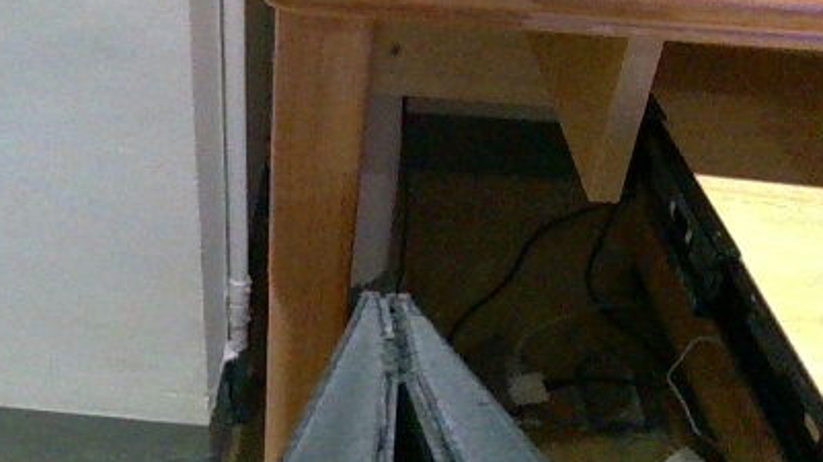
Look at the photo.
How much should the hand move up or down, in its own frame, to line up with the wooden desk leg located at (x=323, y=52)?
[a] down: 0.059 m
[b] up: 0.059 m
[a] down: 0.059 m

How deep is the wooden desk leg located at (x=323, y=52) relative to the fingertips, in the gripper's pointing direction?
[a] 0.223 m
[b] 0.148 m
[a] 0.223 m

